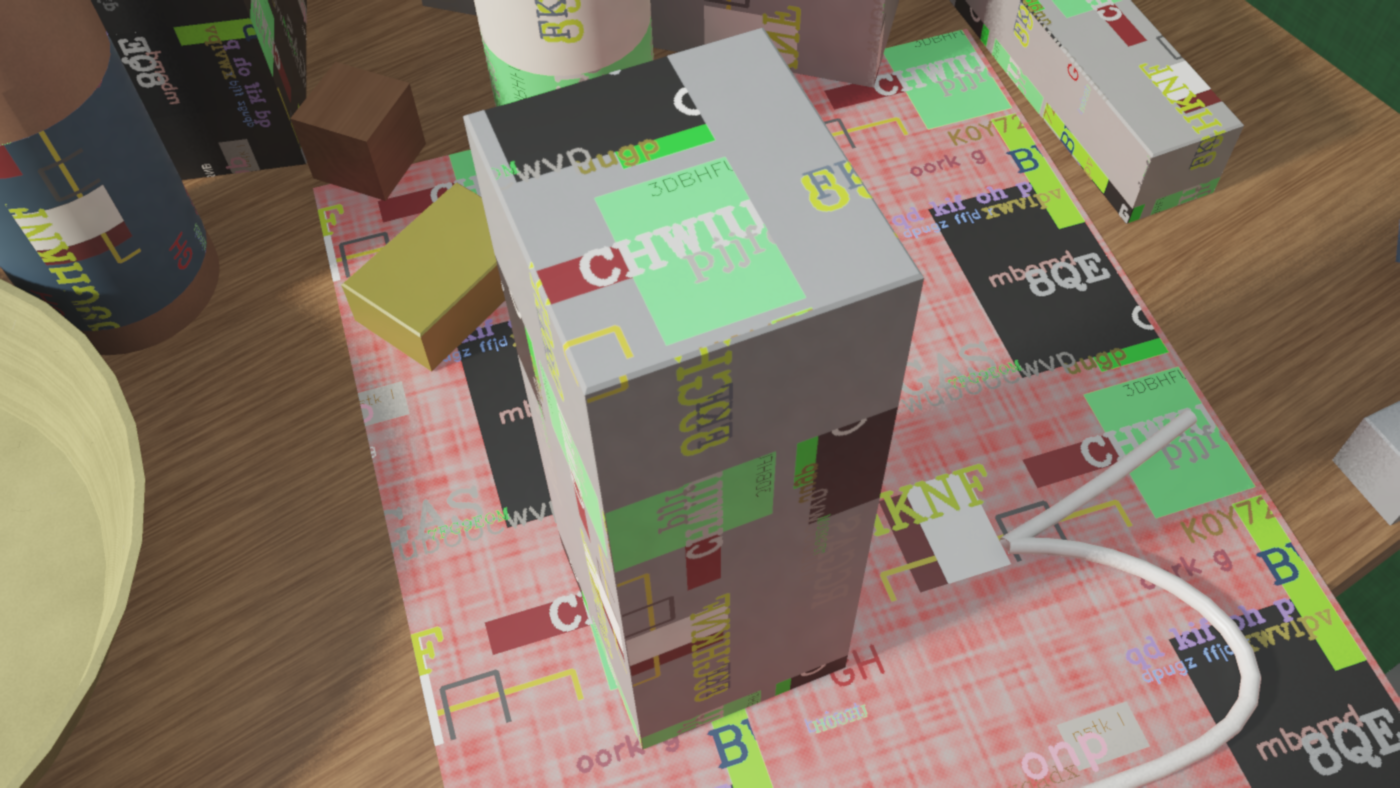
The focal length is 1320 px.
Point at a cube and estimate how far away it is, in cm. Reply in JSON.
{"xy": [359, 130], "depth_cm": 48.7}
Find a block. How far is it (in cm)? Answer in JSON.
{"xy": [431, 280], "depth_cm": 46.0}
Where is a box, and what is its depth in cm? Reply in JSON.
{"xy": [702, 365], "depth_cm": 23.7}
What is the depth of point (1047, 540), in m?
0.420
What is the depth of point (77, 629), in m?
0.410
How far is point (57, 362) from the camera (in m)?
0.431
